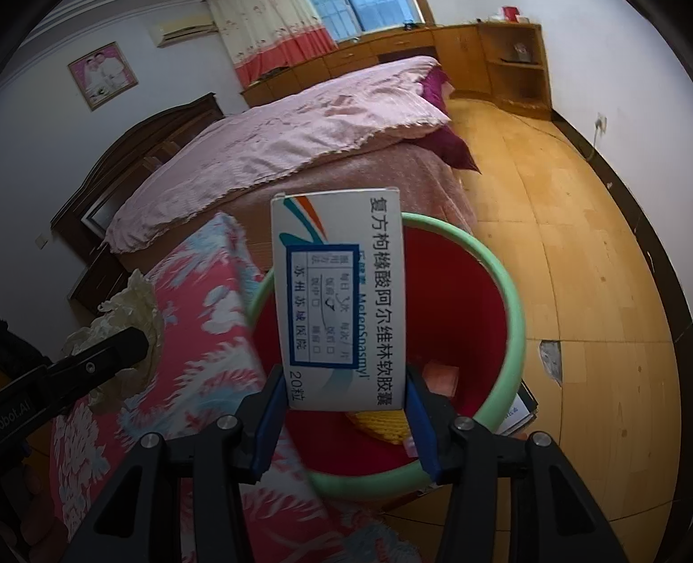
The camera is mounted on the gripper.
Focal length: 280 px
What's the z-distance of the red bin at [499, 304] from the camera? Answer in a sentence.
From where the picture was taken, the red bin at [499, 304] is about 0.179 m away.
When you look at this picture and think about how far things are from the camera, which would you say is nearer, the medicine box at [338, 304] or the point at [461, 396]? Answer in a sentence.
For the medicine box at [338, 304] versus the point at [461, 396], closer to the camera is the medicine box at [338, 304].
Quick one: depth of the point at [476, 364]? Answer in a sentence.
Measured from the camera, the point at [476, 364] is 0.303 m away.
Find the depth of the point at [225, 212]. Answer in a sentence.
The point at [225, 212] sits 0.783 m from the camera.
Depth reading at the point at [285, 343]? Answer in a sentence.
As far as I can tell, the point at [285, 343] is 0.105 m from the camera.
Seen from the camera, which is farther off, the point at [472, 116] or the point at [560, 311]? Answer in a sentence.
Of the point at [472, 116] and the point at [560, 311], the one farther from the camera is the point at [472, 116].
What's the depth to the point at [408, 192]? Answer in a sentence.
In this image, the depth of the point at [408, 192] is roughly 0.588 m.
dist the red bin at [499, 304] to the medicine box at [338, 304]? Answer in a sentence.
The real-world distance between the red bin at [499, 304] and the medicine box at [338, 304] is approximately 0.139 m.
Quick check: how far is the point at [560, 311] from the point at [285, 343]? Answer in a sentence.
The straight-line distance between the point at [560, 311] and the point at [285, 343] is 0.824 m.
